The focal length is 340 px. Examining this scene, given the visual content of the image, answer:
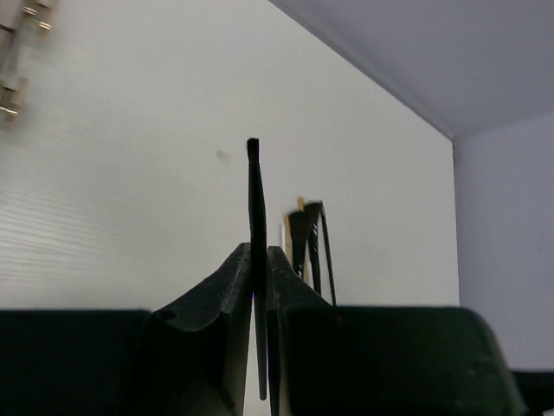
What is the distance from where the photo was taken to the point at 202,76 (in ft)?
1.301

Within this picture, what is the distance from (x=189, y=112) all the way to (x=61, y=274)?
20.8cm

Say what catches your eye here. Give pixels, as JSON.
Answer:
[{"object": "black brush", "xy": [254, 217]}]

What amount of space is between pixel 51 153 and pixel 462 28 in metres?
0.604

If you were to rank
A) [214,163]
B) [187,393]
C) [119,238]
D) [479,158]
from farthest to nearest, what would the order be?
[479,158], [214,163], [119,238], [187,393]

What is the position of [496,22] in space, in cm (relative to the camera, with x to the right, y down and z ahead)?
(34.5, -29.5, 51.8)

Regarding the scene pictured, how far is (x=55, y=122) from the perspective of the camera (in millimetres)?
292

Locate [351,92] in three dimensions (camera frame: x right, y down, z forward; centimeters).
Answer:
(13.4, -20.9, 58.4)

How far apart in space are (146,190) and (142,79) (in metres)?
0.117

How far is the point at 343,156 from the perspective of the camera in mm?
542

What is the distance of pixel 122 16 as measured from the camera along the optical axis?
1.131 ft

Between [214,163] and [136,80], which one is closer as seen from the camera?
[136,80]

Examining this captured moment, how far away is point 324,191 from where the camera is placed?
500mm

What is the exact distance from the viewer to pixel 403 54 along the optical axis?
60.3 cm

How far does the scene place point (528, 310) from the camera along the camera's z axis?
0.674 metres

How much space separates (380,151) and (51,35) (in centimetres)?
50.6

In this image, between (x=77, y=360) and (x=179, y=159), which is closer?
(x=77, y=360)

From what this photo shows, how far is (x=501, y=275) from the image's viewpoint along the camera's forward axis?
72.4 cm
